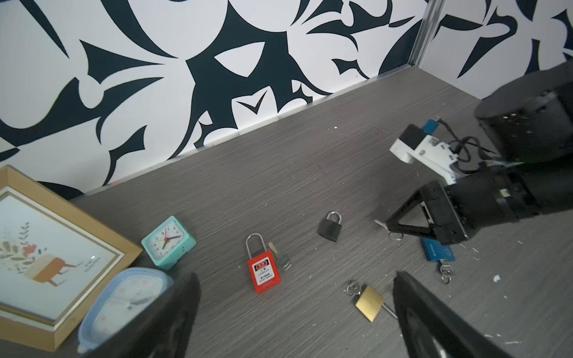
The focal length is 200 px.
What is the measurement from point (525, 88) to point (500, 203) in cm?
10.4

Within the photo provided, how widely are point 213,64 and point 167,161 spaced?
25.3 cm

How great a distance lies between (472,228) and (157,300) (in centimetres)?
29.7

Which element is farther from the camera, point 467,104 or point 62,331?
point 467,104

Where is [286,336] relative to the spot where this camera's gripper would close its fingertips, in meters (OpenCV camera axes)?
(-0.010, 0.161, 0.180)

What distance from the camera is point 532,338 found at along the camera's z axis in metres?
0.256

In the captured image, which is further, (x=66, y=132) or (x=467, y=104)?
(x=467, y=104)

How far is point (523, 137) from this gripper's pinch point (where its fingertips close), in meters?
0.223

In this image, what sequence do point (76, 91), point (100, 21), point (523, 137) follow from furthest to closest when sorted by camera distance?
point (76, 91), point (100, 21), point (523, 137)

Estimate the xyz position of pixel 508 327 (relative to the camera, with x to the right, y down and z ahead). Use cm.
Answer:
(28.3, 19.4, 26.4)

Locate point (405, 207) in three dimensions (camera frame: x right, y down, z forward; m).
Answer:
(0.158, 0.048, 0.284)

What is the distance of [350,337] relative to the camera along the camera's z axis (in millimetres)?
270

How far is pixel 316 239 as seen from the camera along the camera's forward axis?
0.351 meters

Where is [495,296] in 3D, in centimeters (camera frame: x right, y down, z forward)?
(28.7, 16.8, 28.5)

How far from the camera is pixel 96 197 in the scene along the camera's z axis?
432 mm

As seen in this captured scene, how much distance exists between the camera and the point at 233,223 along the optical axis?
0.379 meters

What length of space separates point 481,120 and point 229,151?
17.93 inches

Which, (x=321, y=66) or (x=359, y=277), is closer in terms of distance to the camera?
(x=359, y=277)

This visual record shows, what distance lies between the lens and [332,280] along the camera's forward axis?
31.1 cm

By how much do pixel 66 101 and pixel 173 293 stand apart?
487 mm

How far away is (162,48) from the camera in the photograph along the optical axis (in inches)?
14.89

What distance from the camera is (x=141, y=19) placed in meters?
0.341

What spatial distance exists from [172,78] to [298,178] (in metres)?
0.327

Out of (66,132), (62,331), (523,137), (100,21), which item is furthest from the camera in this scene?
(66,132)

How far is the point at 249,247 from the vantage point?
1.147 ft

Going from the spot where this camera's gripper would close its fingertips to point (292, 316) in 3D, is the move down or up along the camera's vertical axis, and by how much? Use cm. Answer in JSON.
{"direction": "down", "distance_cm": 14.4}

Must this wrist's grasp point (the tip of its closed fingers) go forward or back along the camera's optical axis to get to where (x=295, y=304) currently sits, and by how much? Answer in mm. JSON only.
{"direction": "forward", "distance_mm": 201}
